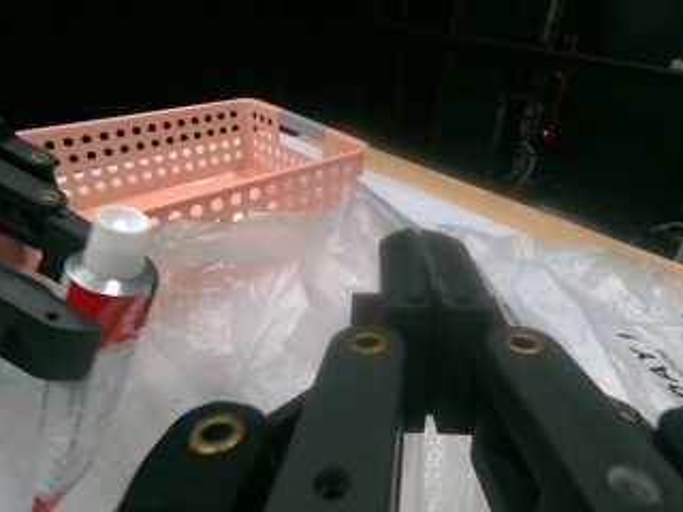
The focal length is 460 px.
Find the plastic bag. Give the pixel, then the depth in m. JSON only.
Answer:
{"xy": [590, 310], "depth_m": 0.293}

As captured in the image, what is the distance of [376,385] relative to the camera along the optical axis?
6.2 cm

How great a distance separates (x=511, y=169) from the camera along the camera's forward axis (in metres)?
1.854

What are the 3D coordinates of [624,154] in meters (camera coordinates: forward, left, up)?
(1.550, -0.997, 0.358)

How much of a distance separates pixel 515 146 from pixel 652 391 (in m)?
1.760

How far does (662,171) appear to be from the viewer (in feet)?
4.716

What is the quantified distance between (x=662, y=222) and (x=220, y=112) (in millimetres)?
1543

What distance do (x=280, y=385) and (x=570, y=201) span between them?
5.906 feet

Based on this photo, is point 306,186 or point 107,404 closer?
point 107,404

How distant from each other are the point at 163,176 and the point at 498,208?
36.2 cm

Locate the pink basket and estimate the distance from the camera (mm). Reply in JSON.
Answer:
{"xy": [195, 137], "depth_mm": 519}

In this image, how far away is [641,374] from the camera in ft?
0.815

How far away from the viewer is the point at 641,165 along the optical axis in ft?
4.920

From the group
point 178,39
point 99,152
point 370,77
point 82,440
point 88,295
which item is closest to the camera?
point 88,295

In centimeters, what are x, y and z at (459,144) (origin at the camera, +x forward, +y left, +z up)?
(161.2, -42.1, 39.7)

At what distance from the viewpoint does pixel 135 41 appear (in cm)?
85.4

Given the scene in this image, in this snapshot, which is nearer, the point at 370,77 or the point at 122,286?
the point at 122,286

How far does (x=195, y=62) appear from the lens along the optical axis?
0.944 m

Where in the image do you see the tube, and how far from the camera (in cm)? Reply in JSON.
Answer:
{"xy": [105, 289], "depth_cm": 13.1}

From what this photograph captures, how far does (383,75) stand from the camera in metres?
1.329
